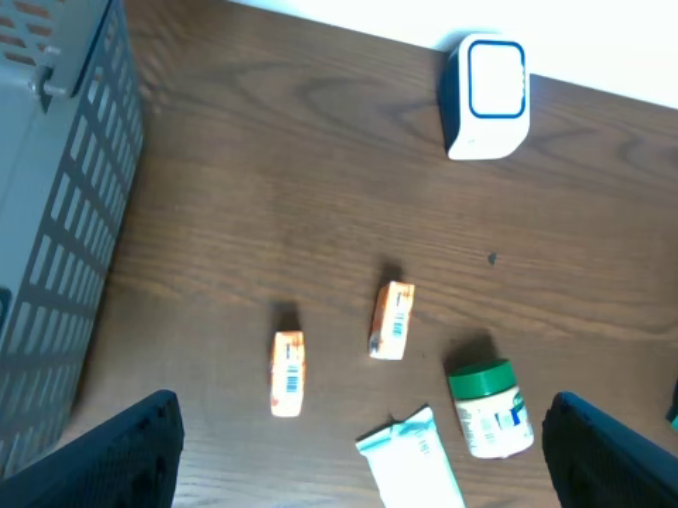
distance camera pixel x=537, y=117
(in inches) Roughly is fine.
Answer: 24 in
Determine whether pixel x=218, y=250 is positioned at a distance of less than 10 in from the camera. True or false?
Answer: False
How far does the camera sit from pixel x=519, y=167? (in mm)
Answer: 576 mm
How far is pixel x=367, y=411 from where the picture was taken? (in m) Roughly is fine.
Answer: 0.47 m
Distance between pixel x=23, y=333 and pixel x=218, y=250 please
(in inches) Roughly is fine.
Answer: 10 in
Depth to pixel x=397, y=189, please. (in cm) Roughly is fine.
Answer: 53 cm
